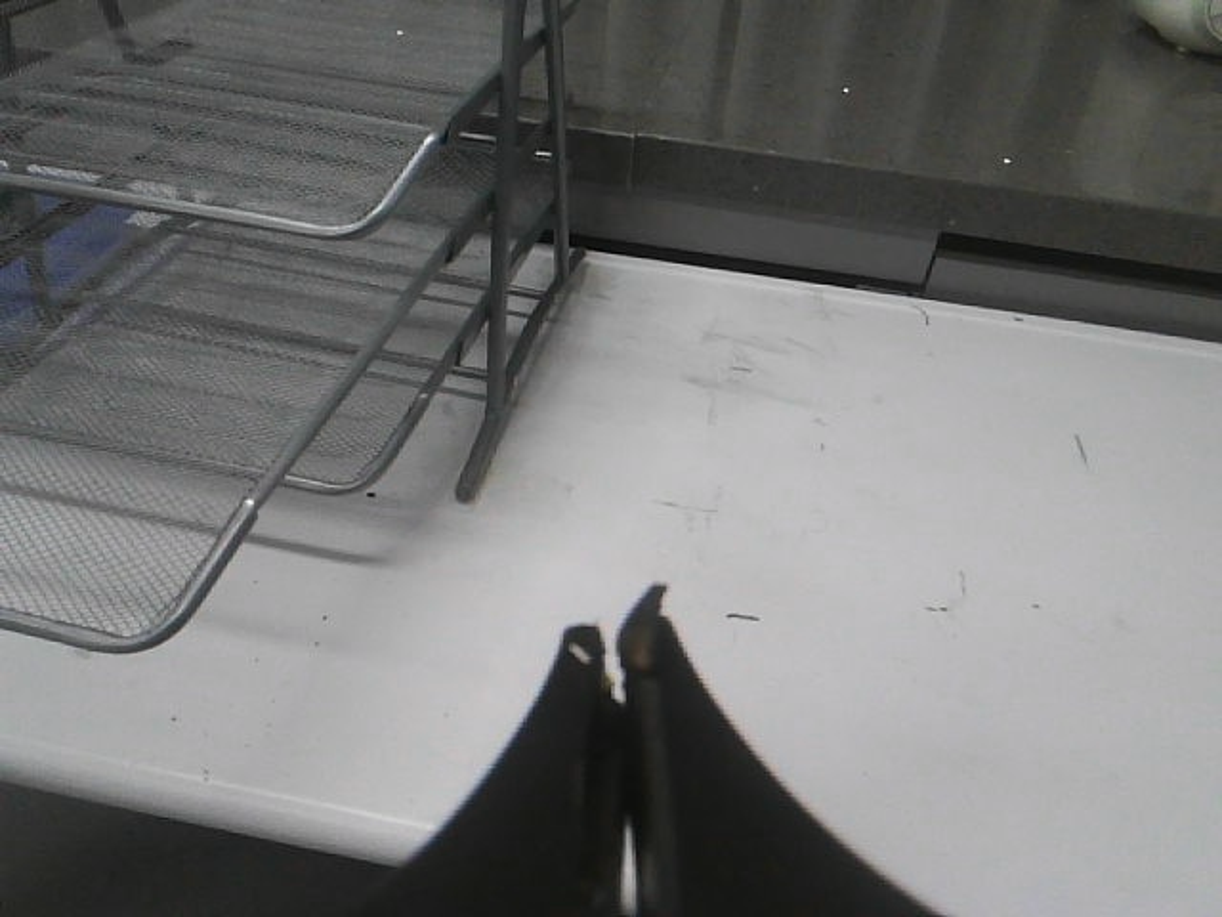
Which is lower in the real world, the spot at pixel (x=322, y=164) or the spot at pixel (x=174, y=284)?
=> The spot at pixel (x=174, y=284).
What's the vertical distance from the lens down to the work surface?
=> Around 332 millimetres.
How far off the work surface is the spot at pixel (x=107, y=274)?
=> Around 25 millimetres.
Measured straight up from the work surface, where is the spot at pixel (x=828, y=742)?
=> Around 0 millimetres.
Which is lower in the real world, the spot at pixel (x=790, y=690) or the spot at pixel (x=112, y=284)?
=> The spot at pixel (x=790, y=690).
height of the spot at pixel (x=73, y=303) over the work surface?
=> Around 23 millimetres.
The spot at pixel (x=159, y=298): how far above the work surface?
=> Around 16 millimetres.
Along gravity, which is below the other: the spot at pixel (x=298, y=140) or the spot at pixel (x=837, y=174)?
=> The spot at pixel (x=837, y=174).
